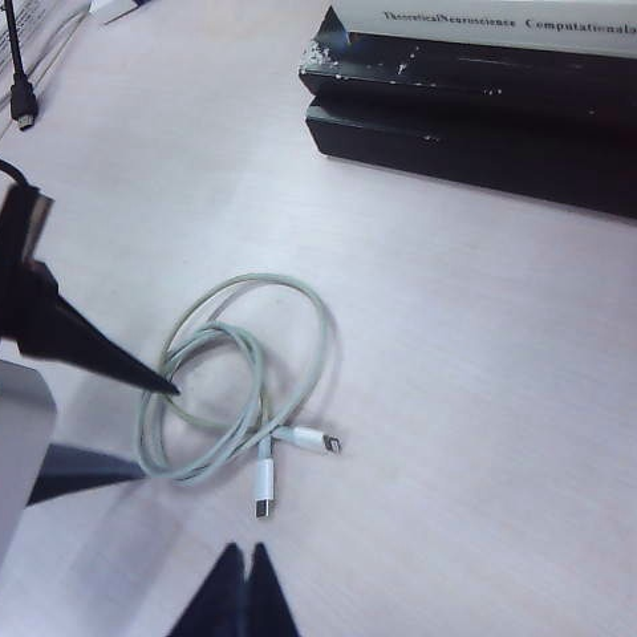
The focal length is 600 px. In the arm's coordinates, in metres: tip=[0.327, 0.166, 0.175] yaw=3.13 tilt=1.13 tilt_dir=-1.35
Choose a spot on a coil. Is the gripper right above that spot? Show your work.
Coil: at (259, 278)
Spot straight below the gripper: (469, 617)
Gap right in the picture ≈ -0.087 m
Gap up in the picture ≈ 0.155 m
Picture right, in the arm's axes = (cos(yaw), sin(yaw)) = (cos(3.13), sin(3.13)) = (-1.000, 0.012)
Picture up, in the arm's axes = (-sin(yaw), cos(yaw)) = (-0.012, -1.000)
Move = gap right × picture right + gap up × picture up = -0.087 × (-1.000, 0.012) + 0.155 × (-0.012, -1.000) = (0.085, -0.156) m
Target = tip + move = (0.327, 0.166) + (0.085, -0.156) = (0.412, 0.010) m
Distance to move = √(0.085² + (-0.156)²) = 0.178 m
Lined up (within 0.02 m)? 0.178 ≥ 0.02, so no
